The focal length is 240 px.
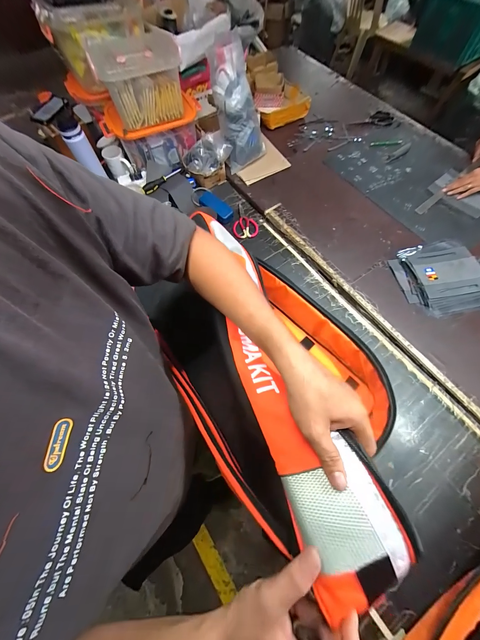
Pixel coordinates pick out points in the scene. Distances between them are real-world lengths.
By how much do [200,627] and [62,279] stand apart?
373 millimetres

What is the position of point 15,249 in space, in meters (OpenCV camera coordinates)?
(-0.161, -0.051, 0.171)

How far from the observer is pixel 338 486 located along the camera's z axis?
0.253m

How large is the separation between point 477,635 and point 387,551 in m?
0.390

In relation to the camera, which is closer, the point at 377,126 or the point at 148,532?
the point at 148,532

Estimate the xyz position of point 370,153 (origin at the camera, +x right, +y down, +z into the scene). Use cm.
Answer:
(55.9, -71.6, 102.5)

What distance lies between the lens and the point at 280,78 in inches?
45.26

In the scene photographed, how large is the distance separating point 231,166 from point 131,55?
0.457m

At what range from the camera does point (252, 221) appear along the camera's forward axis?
38.58 inches

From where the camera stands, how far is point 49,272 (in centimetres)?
19.0

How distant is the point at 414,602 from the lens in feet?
1.706

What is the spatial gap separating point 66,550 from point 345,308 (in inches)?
32.57

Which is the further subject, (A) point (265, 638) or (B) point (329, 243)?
(B) point (329, 243)

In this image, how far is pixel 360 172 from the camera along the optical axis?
101.9 cm

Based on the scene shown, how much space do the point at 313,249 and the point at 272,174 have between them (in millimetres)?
424

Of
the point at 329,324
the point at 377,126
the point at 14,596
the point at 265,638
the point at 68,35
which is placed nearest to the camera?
the point at 14,596

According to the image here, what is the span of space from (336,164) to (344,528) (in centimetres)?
125.2

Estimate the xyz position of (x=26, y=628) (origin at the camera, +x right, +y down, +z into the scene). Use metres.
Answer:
(-0.148, 0.213, 0.165)

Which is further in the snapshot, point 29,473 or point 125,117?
point 125,117

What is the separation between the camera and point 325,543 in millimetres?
250

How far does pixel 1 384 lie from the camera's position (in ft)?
0.510

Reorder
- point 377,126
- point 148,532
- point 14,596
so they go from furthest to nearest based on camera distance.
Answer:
point 377,126, point 148,532, point 14,596

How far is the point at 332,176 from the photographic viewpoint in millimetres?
905
